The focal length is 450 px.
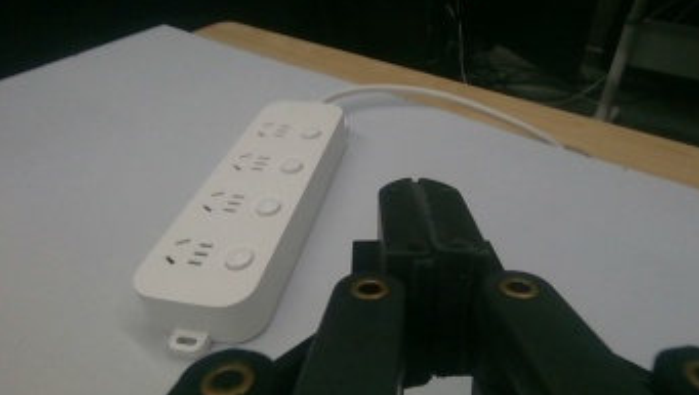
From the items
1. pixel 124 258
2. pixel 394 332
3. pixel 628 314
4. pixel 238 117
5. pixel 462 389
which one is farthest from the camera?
pixel 238 117

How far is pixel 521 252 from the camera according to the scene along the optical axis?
27.7cm

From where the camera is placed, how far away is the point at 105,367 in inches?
9.03

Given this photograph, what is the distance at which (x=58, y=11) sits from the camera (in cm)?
71.5

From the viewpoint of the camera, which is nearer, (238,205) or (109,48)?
(238,205)

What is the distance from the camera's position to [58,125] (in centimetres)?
42.3

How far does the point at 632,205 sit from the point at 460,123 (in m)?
0.154

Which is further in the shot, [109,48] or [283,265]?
[109,48]

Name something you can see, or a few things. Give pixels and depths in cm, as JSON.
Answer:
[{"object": "power strip", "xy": [244, 220], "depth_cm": 26.5}]

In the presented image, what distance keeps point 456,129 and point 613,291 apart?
0.190m

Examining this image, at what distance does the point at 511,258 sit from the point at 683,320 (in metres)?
0.094

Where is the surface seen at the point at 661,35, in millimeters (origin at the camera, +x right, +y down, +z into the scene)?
(981, -510, 1344)

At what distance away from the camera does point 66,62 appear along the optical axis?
21.47 inches

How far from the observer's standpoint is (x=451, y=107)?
42.5 centimetres

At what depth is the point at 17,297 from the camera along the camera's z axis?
10.47 inches

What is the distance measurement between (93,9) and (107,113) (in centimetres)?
46.8

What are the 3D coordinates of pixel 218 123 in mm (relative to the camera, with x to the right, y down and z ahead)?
(-121, -68, 415)

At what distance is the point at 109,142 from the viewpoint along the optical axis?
0.396 metres
